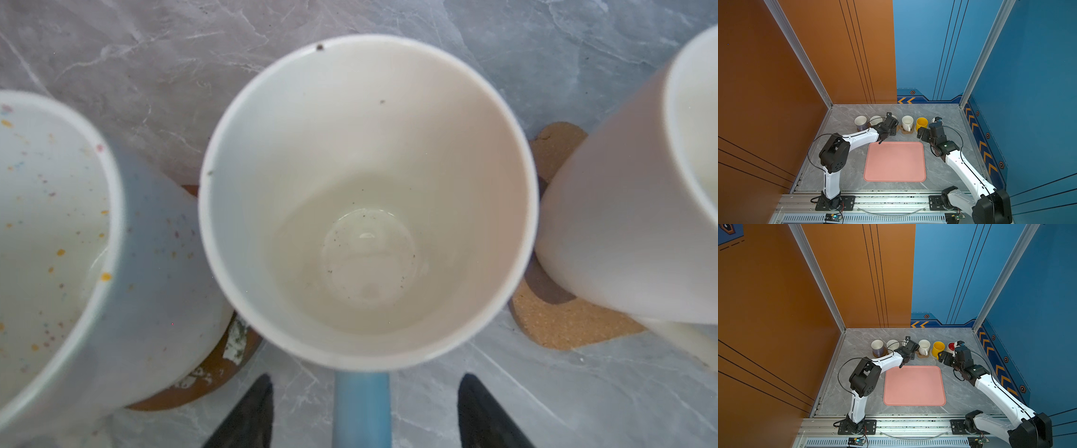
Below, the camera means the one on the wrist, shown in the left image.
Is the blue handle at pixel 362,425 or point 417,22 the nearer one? The blue handle at pixel 362,425.
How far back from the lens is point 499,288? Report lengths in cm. ~7.0 centimeters.
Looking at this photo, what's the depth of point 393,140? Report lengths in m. ~0.116 meters.
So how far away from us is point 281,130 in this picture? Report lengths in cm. ~9.7 centimeters.
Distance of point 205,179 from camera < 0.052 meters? No.
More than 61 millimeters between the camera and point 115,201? Yes.
